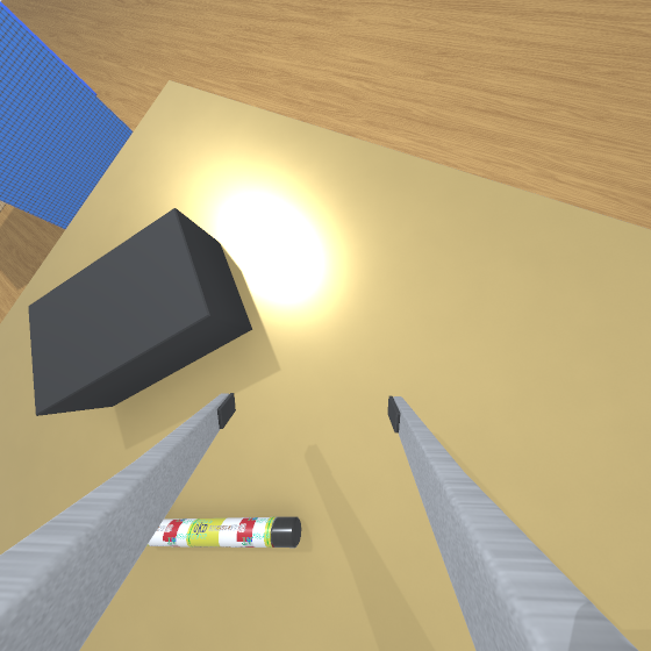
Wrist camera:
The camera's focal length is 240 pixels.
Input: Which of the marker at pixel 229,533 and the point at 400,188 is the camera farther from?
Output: point at 400,188
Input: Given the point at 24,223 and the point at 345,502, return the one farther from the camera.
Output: point at 24,223
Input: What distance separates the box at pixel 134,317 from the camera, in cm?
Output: 14.1
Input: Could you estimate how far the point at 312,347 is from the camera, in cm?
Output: 15.7
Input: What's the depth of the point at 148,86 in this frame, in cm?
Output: 133.7
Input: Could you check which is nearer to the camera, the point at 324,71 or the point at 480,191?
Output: point at 480,191
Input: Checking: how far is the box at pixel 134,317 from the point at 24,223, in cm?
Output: 214.7
